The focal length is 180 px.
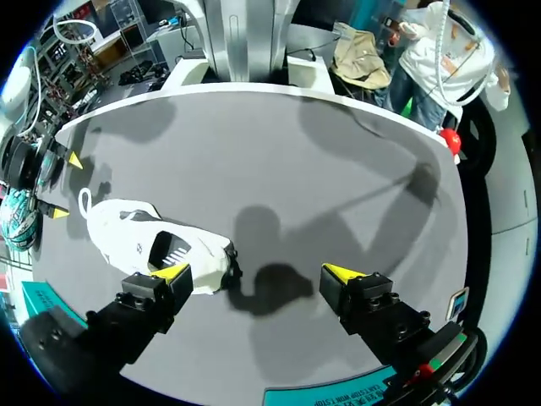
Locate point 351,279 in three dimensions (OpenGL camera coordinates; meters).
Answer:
(0.042, -0.037, -0.074)

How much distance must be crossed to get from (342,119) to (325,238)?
0.855ft

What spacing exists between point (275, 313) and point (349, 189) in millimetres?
243

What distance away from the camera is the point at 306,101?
1.142 feet

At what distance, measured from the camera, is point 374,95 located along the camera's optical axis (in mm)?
1258

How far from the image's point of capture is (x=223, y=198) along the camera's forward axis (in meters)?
0.284

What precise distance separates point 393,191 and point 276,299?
30.5cm

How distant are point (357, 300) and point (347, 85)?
4.946 feet

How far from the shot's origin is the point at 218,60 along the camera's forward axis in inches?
20.97

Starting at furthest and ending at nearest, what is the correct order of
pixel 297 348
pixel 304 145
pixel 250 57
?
pixel 250 57, pixel 304 145, pixel 297 348

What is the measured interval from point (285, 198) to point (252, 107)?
20.5cm

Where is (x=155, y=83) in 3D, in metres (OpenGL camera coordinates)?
(-1.054, 1.155, -1.206)

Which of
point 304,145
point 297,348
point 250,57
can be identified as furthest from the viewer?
point 250,57

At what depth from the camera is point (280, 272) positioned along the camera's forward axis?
0.257m

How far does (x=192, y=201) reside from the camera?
0.280 m

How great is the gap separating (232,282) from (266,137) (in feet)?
0.837

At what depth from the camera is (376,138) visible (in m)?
0.333

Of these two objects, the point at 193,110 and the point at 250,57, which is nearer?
the point at 193,110

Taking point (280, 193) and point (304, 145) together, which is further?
point (304, 145)

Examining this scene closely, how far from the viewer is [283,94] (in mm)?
352

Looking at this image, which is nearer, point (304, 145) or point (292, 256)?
point (292, 256)

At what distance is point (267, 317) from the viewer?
237 millimetres

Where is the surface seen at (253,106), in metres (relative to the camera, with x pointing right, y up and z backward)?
(-0.024, 0.200, -0.337)
